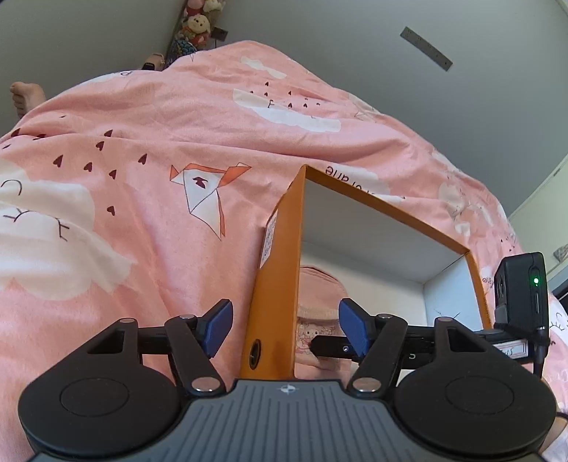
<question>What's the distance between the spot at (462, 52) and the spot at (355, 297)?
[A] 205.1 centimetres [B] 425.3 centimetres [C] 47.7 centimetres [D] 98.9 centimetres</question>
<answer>[A]</answer>
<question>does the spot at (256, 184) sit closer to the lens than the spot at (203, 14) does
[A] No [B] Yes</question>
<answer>[B]</answer>
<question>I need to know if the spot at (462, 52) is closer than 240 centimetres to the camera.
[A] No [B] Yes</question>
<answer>[B]</answer>
